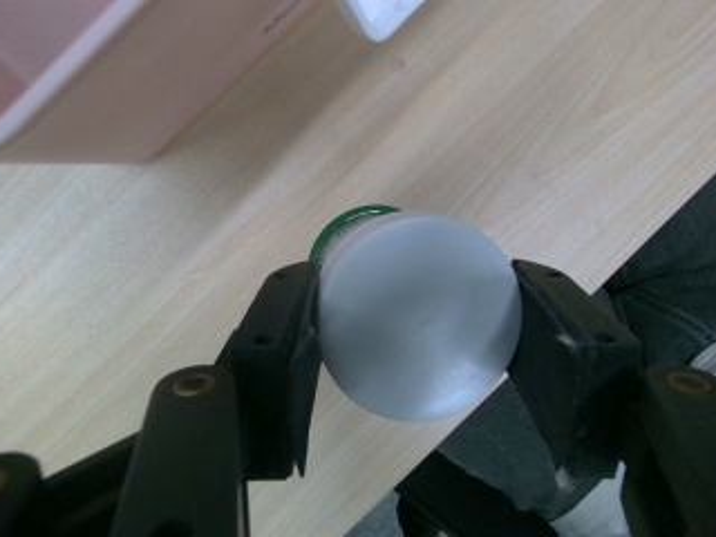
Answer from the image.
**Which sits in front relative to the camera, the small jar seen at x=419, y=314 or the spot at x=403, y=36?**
The small jar seen at x=419, y=314.

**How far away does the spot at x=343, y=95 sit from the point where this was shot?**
Close to 21.0 centimetres.

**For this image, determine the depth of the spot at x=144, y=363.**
21.7 centimetres or so.

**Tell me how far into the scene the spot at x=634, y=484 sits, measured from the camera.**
I'd say 7.0 centimetres.

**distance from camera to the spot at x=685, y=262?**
Roughly 36.2 centimetres from the viewpoint.

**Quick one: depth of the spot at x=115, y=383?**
Depth: 21.6 centimetres.

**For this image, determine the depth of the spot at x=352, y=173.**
Depth: 21.7 centimetres.

